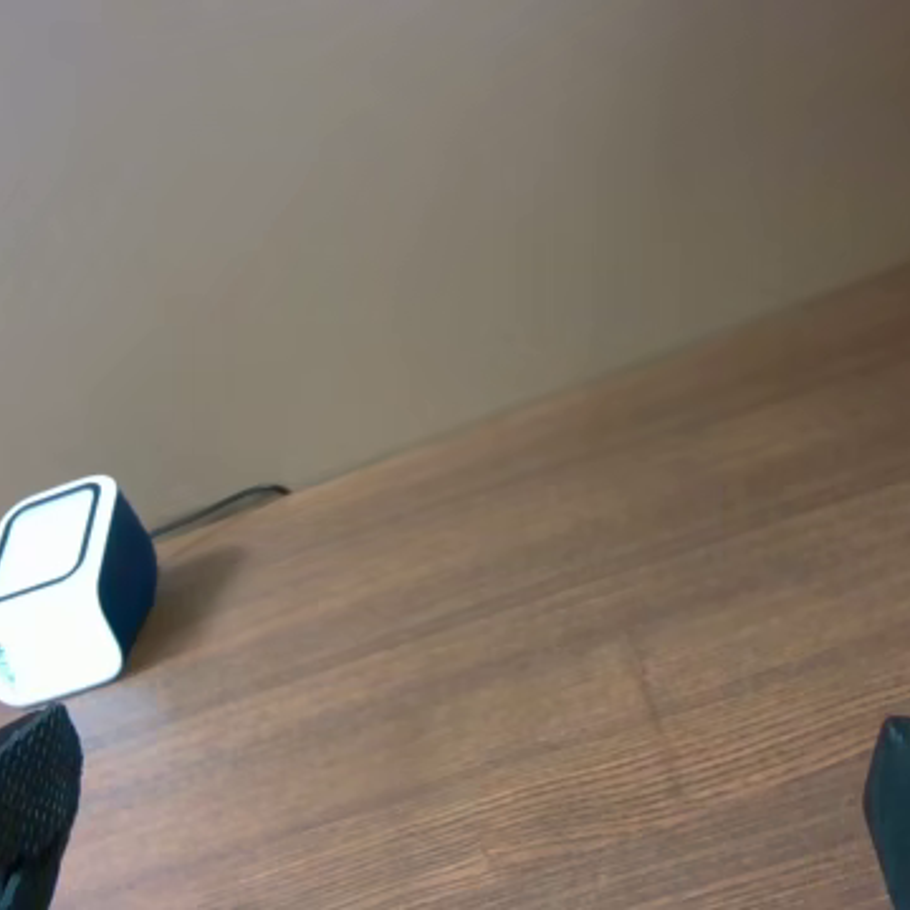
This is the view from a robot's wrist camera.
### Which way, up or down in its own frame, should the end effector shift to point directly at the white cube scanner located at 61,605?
Shift down.

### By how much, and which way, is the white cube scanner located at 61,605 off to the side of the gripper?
Approximately 23.8cm to the left.

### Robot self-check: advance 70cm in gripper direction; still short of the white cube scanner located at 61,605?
no

